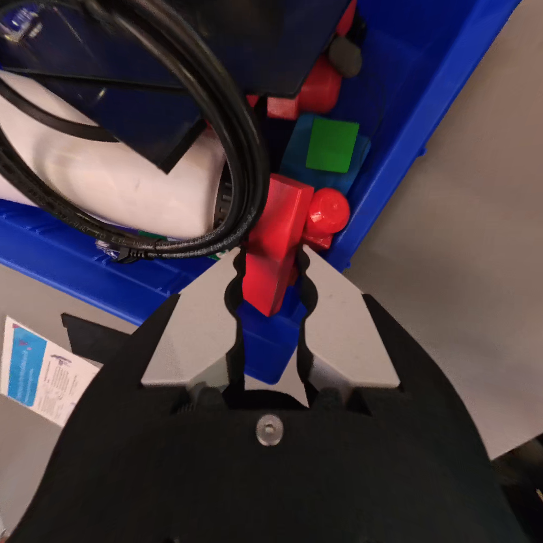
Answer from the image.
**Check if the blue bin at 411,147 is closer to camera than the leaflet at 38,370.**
Yes.

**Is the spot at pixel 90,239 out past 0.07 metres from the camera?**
Yes.

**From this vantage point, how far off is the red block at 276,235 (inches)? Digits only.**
5.2

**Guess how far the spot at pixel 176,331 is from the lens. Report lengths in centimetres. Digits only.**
7.7

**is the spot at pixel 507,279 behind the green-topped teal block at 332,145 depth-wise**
Yes.

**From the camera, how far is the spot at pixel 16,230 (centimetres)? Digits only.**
14.5

